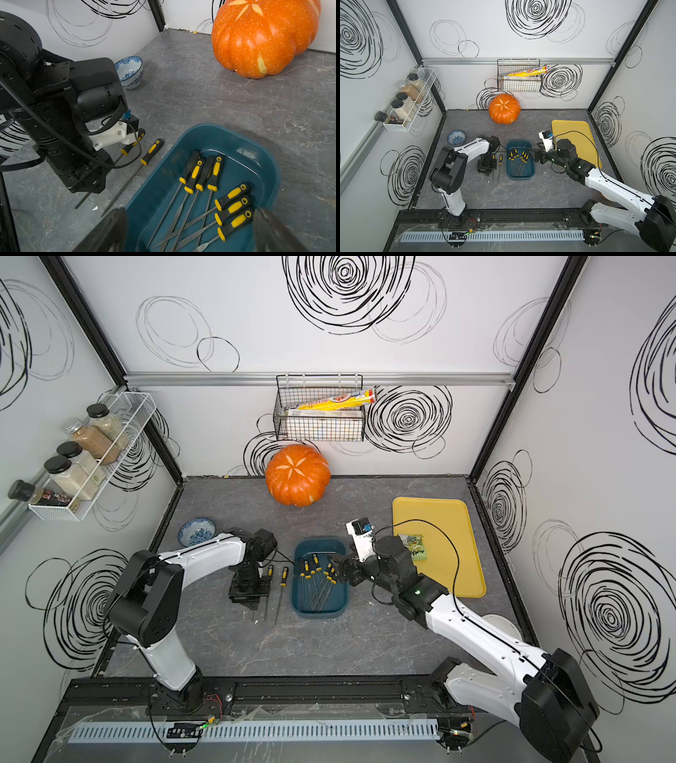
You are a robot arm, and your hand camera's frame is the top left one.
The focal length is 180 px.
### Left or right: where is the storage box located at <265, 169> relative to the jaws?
Right.

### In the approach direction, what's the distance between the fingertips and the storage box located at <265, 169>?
6 inches.

